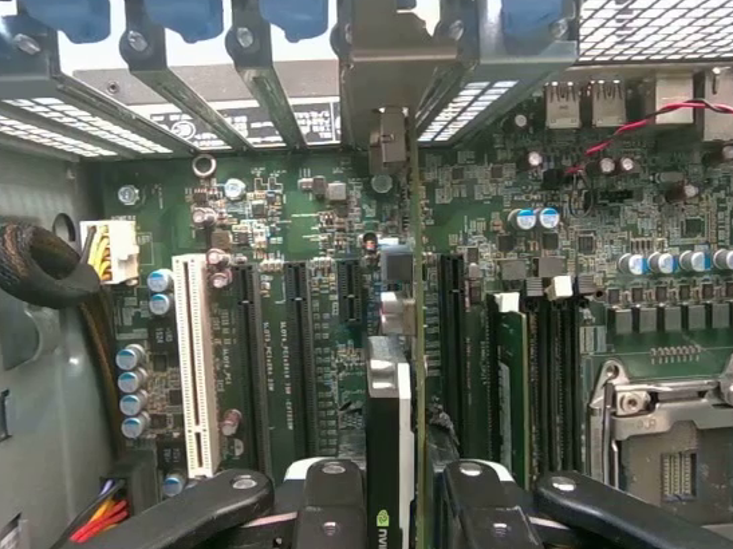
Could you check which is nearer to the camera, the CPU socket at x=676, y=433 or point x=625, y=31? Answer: point x=625, y=31
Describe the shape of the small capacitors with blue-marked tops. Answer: They are short, round cylinders.
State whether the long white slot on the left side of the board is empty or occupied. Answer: Empty.
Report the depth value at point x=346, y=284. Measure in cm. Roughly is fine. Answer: 21
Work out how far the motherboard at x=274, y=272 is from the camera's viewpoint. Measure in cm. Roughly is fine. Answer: 21
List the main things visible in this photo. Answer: A green circuit board with slots and capacitors, a graphics card, cables, a metal computer case and black gripper fingers are visible.
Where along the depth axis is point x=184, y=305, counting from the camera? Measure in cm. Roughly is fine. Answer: 20
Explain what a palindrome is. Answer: A palindrome is a word or phrase that reads the same forwards and backwards, such as "level".
